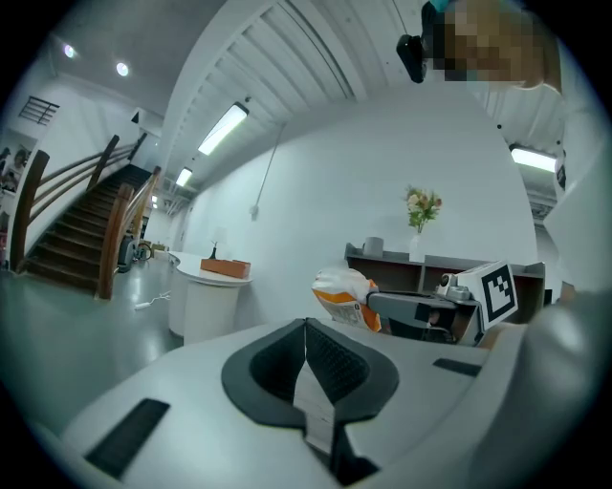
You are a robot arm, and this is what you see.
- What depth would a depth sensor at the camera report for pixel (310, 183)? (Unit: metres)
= 1.04
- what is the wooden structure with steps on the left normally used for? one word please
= climbing
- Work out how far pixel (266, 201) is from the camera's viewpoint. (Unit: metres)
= 1.31
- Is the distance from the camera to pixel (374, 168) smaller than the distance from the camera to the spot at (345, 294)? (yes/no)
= no
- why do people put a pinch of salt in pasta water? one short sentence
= it seasons the pasta as it cooks.
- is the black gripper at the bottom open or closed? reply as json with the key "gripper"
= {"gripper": "closed"}
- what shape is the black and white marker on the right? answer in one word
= square
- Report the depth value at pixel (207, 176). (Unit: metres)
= 3.05
